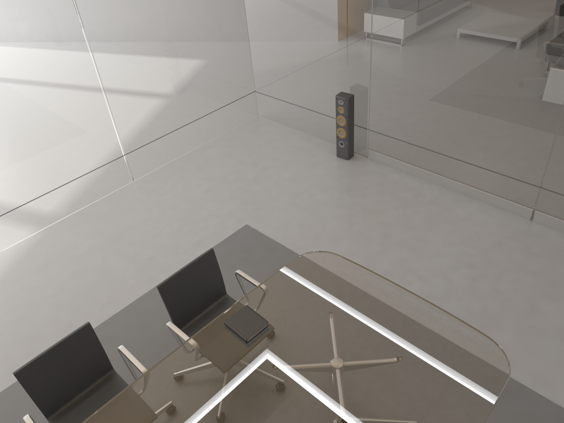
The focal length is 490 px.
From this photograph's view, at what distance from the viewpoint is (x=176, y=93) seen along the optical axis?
17.1 ft

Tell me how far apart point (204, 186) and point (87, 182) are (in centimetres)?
114

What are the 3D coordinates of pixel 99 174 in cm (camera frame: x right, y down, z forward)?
(-183, -37, 490)

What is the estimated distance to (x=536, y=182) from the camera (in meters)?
3.98

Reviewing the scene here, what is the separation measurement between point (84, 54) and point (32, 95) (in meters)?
0.57

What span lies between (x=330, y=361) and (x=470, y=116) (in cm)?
267

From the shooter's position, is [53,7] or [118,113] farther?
[118,113]

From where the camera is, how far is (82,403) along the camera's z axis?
2670 mm

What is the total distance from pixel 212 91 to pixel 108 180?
5.07 feet

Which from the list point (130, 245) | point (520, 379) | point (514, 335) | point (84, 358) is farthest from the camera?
point (130, 245)

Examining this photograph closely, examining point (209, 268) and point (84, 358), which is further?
point (209, 268)

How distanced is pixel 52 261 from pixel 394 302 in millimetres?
3102

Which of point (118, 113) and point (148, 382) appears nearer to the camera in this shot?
point (148, 382)

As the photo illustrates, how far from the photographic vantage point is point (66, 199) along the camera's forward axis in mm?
4745

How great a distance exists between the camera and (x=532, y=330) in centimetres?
331

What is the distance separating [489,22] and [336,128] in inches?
71.1

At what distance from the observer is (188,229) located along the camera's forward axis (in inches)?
177

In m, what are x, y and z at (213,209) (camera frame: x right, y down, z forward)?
(-0.66, -0.02, 4.71)

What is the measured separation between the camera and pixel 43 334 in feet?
12.0

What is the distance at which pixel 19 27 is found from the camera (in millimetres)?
3890

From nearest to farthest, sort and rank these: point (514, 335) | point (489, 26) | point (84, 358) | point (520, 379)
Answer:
1. point (84, 358)
2. point (520, 379)
3. point (514, 335)
4. point (489, 26)

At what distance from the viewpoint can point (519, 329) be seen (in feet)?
10.9

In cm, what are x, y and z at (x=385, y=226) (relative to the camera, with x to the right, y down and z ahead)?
(91, 13, 429)
